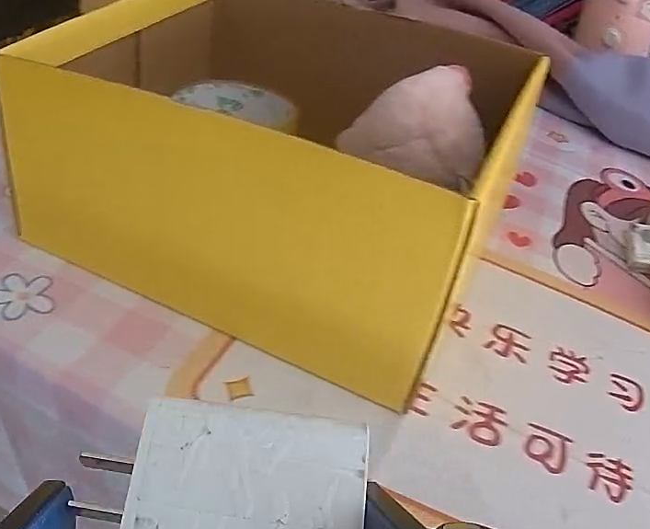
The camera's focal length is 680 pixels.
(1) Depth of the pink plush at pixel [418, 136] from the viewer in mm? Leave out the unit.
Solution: 371
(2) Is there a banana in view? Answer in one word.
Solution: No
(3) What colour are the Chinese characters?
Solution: Red
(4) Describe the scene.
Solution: An open yellow cardboard box sits on a patterned tablecloth with cartoon pictures and red Chinese characters, holding a roll of tape and a soft pink object. In front of it, a white plug with metal prongs is at the bottom of the view, between what look like gripper fingers. Purplish fabric lies behind the box.
